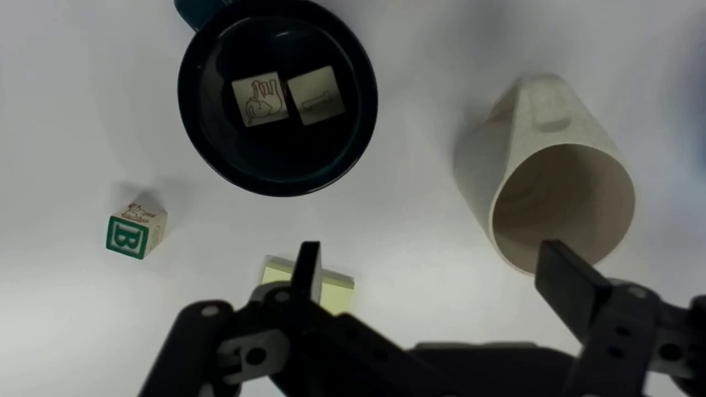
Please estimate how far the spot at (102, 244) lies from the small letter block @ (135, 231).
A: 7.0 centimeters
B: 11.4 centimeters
A: 7.0 centimeters
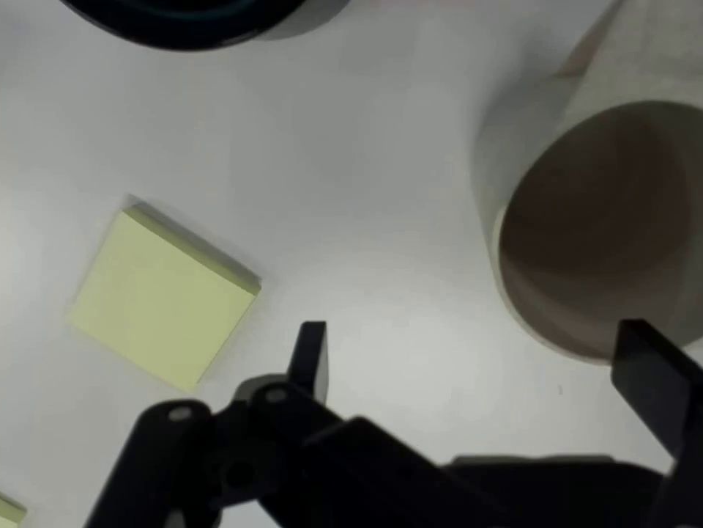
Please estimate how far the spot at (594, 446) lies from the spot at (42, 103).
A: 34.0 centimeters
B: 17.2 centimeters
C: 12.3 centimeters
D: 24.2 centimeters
A: 34.0 centimeters
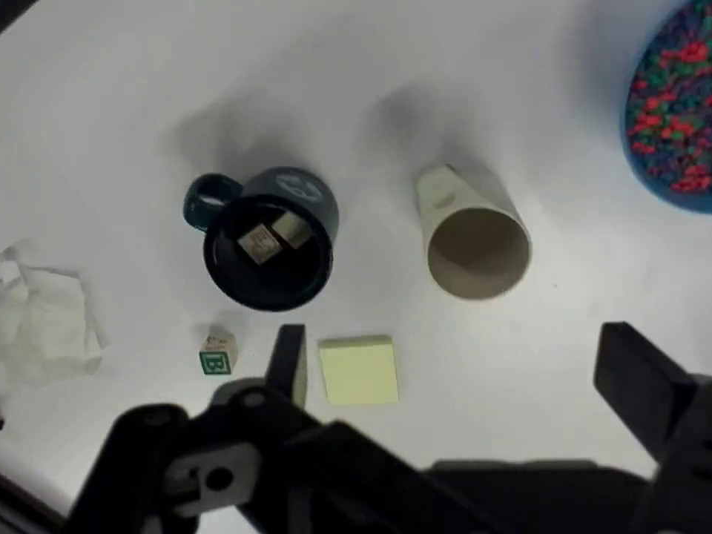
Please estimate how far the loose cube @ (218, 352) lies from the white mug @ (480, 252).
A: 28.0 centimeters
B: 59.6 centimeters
A: 28.0 centimeters
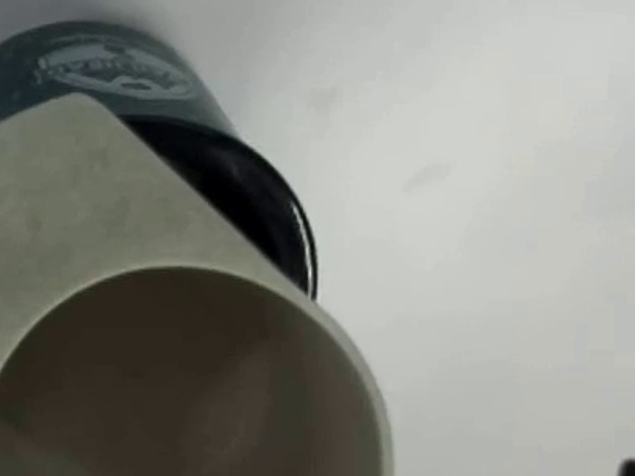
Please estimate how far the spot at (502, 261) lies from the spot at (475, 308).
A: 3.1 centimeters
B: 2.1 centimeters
B: 2.1 centimeters
